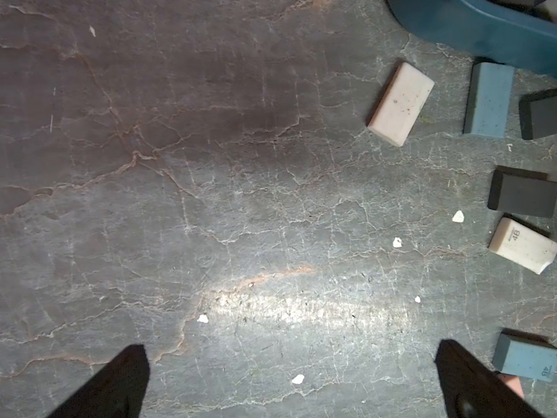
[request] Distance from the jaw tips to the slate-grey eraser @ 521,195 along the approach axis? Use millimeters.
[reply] 120 mm
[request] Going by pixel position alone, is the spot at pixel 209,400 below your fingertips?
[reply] Yes
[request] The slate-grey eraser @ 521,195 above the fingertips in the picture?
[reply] Yes
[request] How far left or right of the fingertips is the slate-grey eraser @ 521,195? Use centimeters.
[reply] Right 16.1 cm
